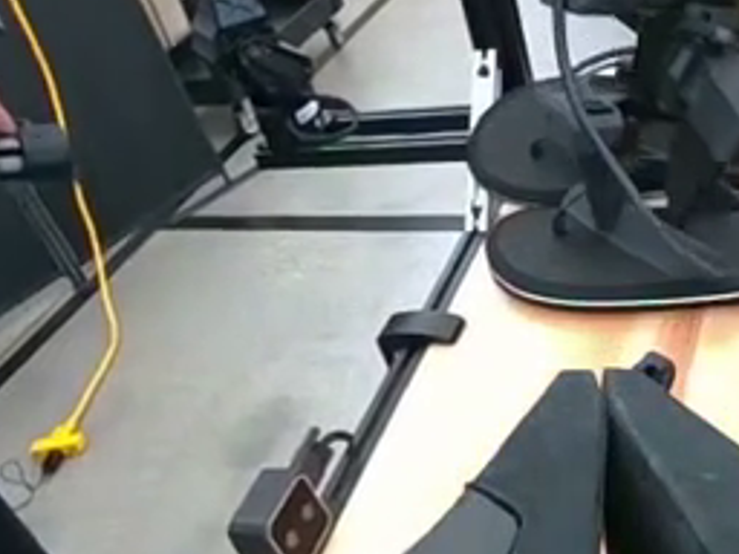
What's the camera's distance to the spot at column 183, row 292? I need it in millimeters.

2503 mm

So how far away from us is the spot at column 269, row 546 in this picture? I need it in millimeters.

510 mm

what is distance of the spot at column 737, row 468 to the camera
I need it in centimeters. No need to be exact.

7 cm

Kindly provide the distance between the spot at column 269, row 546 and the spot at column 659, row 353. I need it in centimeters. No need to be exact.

26 cm

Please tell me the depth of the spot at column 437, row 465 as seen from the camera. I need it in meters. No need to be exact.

0.57 m

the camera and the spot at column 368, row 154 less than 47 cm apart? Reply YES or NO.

NO

